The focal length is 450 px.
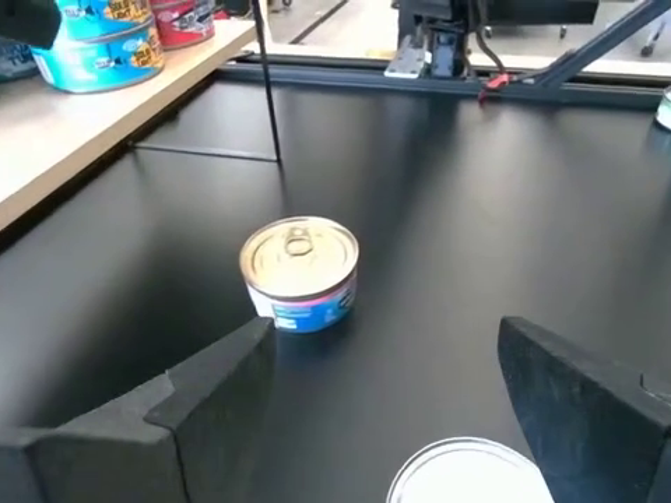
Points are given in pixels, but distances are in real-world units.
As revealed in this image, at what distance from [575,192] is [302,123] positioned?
0.33m

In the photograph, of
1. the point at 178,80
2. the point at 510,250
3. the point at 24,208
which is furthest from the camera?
the point at 510,250

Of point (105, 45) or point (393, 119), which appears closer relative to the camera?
point (105, 45)

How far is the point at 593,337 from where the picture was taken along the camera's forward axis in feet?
1.02

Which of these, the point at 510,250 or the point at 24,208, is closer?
the point at 24,208

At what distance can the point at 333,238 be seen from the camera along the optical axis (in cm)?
34.1

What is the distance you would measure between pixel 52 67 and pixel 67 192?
0.23 m

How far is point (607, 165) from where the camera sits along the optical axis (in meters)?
0.47

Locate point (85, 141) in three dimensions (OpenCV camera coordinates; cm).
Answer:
(-13.9, -6.1, 25.5)

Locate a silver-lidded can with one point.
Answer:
(464, 474)

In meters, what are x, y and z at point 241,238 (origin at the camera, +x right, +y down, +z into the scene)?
(-0.085, -0.012, 0.415)

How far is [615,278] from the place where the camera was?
0.35 m

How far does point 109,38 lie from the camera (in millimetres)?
290

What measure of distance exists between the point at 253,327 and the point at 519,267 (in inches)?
12.44

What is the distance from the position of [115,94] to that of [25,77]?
0.09 metres

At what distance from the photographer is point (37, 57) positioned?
0.984ft

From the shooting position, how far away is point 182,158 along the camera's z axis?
1.750ft

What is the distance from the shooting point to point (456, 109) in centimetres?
59.0
